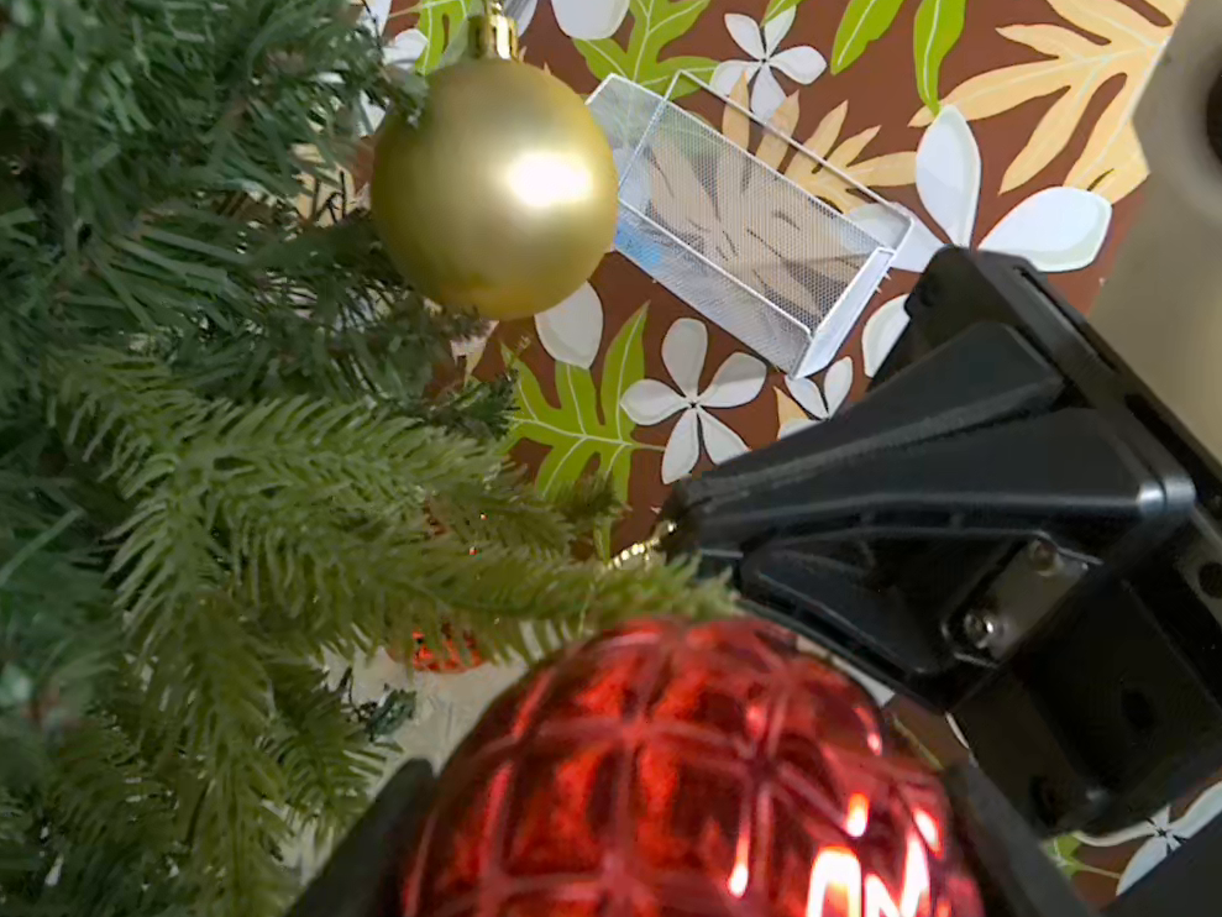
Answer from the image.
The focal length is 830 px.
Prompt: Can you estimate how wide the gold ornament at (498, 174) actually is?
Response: Roughly 53 millimetres

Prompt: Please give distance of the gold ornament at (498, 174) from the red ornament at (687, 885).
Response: Roughly 143 millimetres

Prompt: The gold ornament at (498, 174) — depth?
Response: Roughly 177 millimetres

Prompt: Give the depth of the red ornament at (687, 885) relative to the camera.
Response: Roughly 60 millimetres

